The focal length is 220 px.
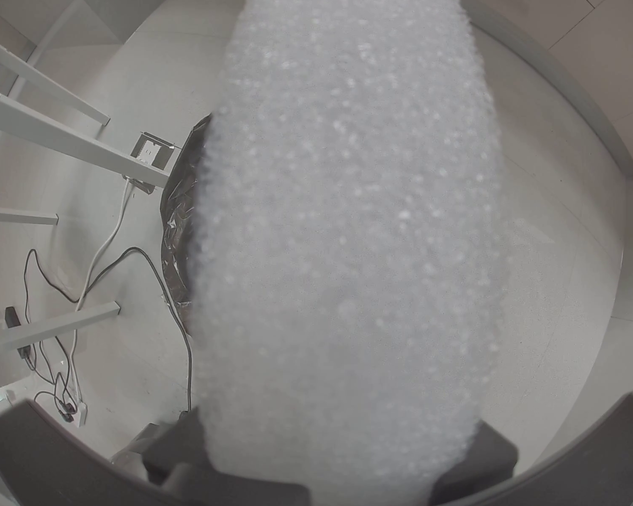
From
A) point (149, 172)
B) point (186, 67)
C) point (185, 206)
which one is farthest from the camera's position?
point (186, 67)

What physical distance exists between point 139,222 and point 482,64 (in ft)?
3.167

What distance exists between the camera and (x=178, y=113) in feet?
1.280

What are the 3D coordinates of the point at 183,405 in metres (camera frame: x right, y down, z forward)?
(-0.313, 0.366, 0.420)

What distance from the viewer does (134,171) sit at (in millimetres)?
256

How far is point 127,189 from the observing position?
1.286ft

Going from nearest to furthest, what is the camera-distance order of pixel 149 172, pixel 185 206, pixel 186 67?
pixel 185 206 → pixel 149 172 → pixel 186 67

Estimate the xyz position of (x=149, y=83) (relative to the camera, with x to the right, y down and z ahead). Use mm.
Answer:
(-446, -428, 384)

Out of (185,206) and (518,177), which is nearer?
(185,206)

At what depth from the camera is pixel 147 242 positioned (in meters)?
0.399

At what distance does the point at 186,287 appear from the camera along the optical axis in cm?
15.4

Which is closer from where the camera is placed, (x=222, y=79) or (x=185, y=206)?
(x=185, y=206)

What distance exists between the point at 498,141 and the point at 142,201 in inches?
33.08

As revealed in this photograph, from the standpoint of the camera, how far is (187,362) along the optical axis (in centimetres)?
41.4

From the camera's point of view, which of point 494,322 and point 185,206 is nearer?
point 185,206

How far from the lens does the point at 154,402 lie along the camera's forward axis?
1.383ft

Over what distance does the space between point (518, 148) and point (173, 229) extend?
27.93 inches

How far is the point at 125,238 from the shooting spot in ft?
1.308

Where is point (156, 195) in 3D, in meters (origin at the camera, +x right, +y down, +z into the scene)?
(-0.344, -0.114, 0.396)

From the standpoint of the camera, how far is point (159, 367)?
16.42 inches

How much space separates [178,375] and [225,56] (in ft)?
2.467

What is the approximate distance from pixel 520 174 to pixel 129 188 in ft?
3.056

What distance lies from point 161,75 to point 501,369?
1.148 m
